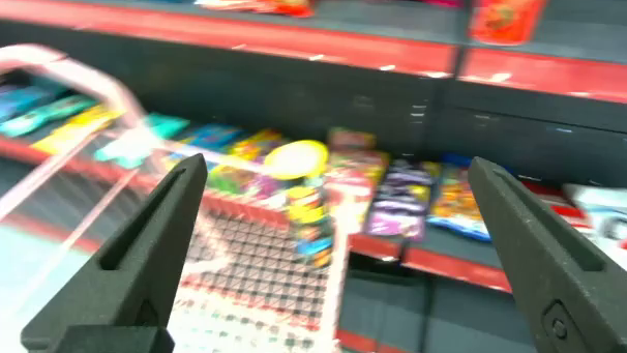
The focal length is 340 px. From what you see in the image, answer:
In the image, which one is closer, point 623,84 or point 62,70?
point 623,84

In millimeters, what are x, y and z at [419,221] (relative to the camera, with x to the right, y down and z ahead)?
(228, 97, 723)

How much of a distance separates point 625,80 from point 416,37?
0.772 feet

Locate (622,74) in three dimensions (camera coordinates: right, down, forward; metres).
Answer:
(0.344, -0.114, 0.375)

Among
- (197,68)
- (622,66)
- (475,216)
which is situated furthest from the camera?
(197,68)

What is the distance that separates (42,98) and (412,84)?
1.156 metres

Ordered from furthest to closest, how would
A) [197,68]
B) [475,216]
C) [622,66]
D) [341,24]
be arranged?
1. [197,68]
2. [475,216]
3. [341,24]
4. [622,66]

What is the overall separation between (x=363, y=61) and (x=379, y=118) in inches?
16.15

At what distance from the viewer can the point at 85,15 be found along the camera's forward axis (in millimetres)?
615

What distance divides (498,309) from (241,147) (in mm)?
893

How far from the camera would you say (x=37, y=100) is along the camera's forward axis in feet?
3.562

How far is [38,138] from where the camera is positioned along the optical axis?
96.9cm

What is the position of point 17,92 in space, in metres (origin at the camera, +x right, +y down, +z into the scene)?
(-0.991, -0.280, 1.121)

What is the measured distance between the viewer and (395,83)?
786 millimetres

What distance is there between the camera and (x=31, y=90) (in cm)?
112.7

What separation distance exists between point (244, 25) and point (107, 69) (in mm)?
753

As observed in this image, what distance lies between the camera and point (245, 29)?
0.508m

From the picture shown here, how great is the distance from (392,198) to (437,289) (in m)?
0.445

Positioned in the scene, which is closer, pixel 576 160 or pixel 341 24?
pixel 341 24

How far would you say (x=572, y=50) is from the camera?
1.313ft

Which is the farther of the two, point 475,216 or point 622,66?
point 475,216

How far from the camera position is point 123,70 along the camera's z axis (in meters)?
1.017

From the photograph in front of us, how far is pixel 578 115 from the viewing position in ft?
2.343
